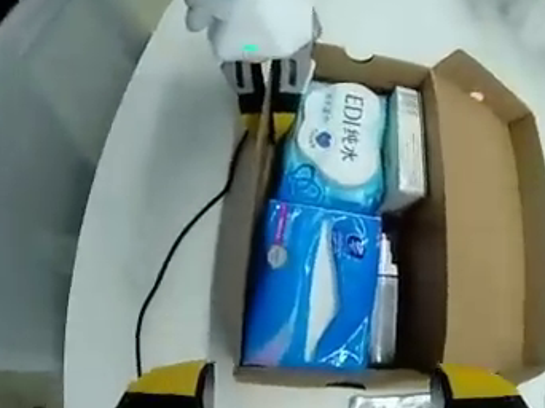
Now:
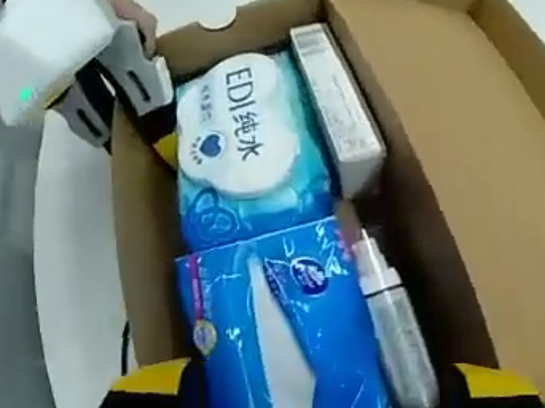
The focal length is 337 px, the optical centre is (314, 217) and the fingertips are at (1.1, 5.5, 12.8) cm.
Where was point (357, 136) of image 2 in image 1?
[413, 179]
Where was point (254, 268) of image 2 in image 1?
[325, 228]
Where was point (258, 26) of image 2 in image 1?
[380, 73]
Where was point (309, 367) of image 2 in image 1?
[334, 304]
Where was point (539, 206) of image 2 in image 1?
[493, 266]
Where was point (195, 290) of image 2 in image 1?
[279, 225]
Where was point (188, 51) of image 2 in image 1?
[329, 64]
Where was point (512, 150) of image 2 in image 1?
[492, 226]
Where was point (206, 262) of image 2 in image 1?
[294, 211]
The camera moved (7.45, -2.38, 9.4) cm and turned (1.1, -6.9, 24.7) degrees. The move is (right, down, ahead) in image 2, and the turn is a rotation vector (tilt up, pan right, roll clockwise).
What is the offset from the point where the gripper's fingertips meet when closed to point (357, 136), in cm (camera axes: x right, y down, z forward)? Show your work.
In image 1: (413, 179)
Lens distortion: small
Corrected for the turn = (413, 179) rotated by (-1.1, 6.9, -24.7) degrees = (432, 136)
Shift in x = 432 - 357 = 75 px
Pixels from centre = 432 - 314 = 118 px
Depth = (focal length * move right - pixels from centre * move ahead) / shift = (337 * 7.45 - 118 * 9.4) / 75 = (2510.65 - 1109.2) / 75 = 1401.45 / 75 = 18.7 cm
Right of the camera: about 2.5 cm
Down from the camera: about -4.6 cm
From the fingertips = (right, down, depth) - fingertips = (2.5, -4.6, 18.7) - (1.1, 5.5, 12.8) = (1.4, -10.1, 5.9) cm
Would closing now pinch that exact spot? no
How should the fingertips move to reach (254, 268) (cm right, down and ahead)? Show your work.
In image 1: (325, 228)
Lens distortion: small
Corrected for the turn = (325, 228) rotated by (-1.1, 6.9, -24.7) degrees = (370, 220)
Shift in x = 370 - 254 = 116 px
Pixels from centre = 370 - 314 = 56 px
Depth = (focal length * move right - pixels from centre * move ahead) / shift = (337 * 7.45 - 56 * 9.4) / 116 = (2510.65 - 526.4) / 116 = 1984.25 / 116 = 17.1 cm
Right of the camera = (x - centre x) * depth / focal length = (254 - 314) * 17.1 / 337 = -3.0 cm
Down from the camera = (y - centre y) * depth / focal length = (268 - 217) * 17.1 / 337 = 2.6 cm
From the fingertips = (right, down, depth) - fingertips = (-3.0, 2.6, 17.1) - (1.1, 5.5, 12.8) = (-4.1, -2.9, 4.3) cm
Would closing now pinch that exact spot? no
